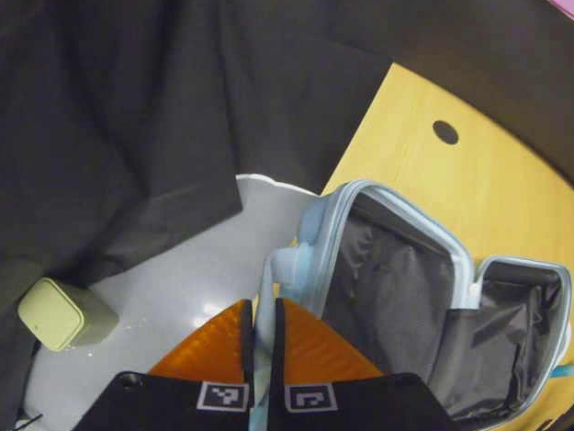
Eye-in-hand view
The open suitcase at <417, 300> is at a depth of 0.284 m.
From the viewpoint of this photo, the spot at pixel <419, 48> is 0.419 m away.
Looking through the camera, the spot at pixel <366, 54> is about 0.492 m away.
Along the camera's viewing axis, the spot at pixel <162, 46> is 0.411 m out.
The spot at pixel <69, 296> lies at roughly 0.643 m from the camera.
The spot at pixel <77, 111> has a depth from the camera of 0.369 m.
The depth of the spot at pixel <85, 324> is 0.638 m.
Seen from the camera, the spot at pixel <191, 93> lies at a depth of 0.556 m.
